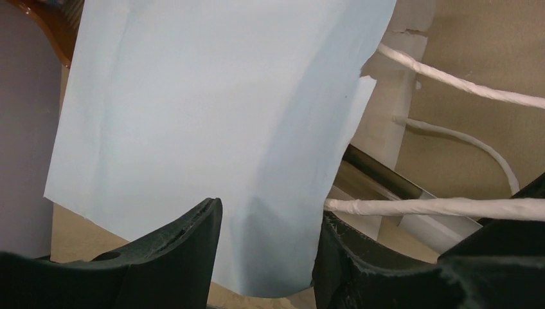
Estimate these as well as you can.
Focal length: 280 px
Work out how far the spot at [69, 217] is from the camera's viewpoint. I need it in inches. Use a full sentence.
In this image, the depth of the spot at [69, 217] is roughly 15.8 inches.
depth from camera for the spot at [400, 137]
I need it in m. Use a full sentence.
The spot at [400, 137] lies at roughly 0.236 meters from the camera.
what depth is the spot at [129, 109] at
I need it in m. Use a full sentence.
The z-distance from the camera to the spot at [129, 109] is 0.203 meters.
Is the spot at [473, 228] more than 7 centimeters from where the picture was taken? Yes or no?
yes
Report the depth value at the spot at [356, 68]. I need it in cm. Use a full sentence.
The z-distance from the camera to the spot at [356, 68] is 13.4 centimeters.
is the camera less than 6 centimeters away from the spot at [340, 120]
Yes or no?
no
